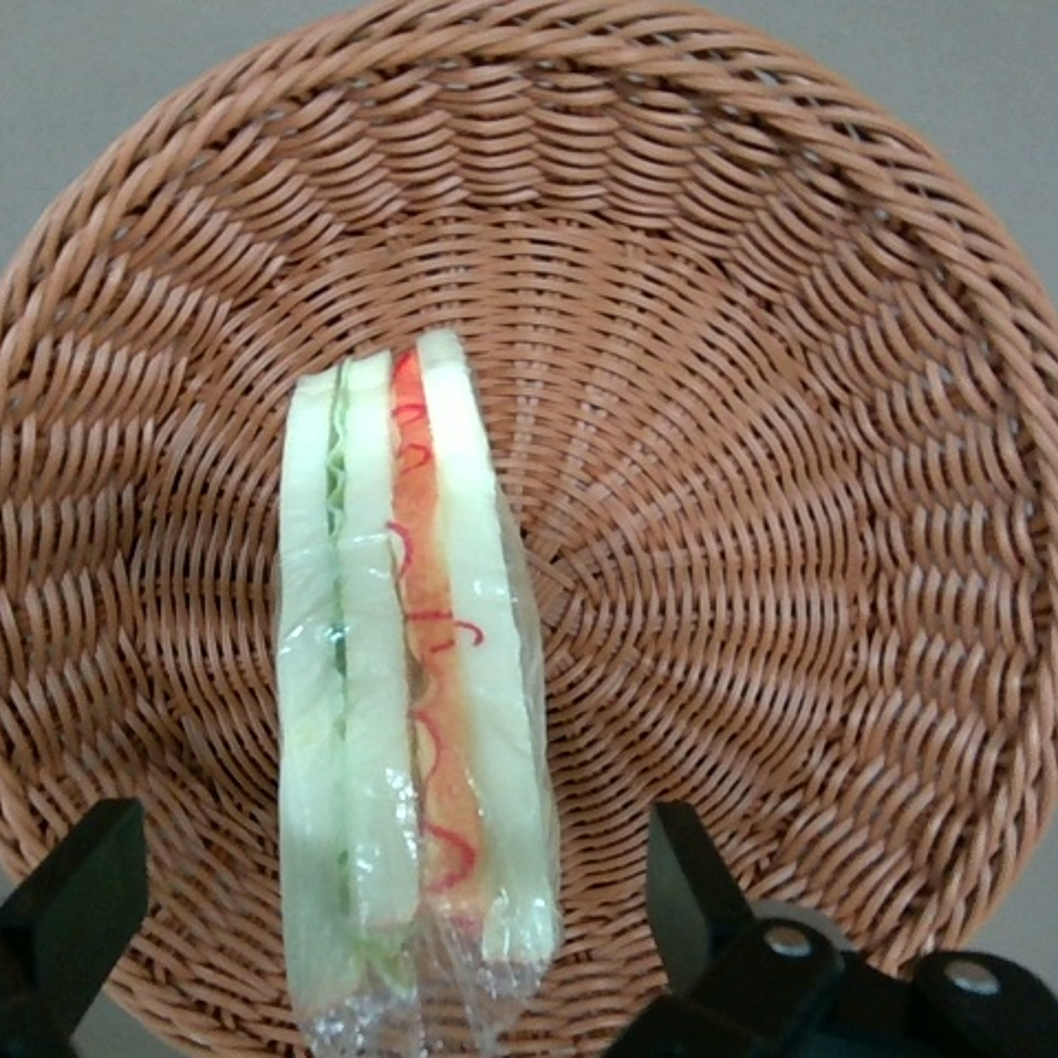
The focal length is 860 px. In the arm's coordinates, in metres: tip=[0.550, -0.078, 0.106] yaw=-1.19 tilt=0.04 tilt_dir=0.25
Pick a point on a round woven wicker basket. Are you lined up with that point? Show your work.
Round woven wicker basket: pixel (814, 486)
Going straight down, the gripper lands at: (402, 814)
Gap right in the picture ~ 0.115 m
Gap up in the picture ~ 0.055 m
Picture right, in the arm's axes = (cos(yaw), sin(yaw)) = (cos(-1.19), sin(-1.19)) = (0.372, -0.928)
Picture up, in the arm's axes = (-sin(yaw), cos(yaw)) = (0.928, 0.372)
Move = gap right * picture right + gap up * picture up = 0.115 * (0.372, -0.928) + 0.055 * (0.928, 0.372) = (0.094, -0.086) m
Goal = tip + move = (0.550, -0.078) + (0.094, -0.086) = (0.644, -0.164) m
Length of the move = sqrt(0.094**2 + (-0.086)**2) = 0.127 m
Lined up (within 0.02 m)? 0.127 >= 0.02, so no
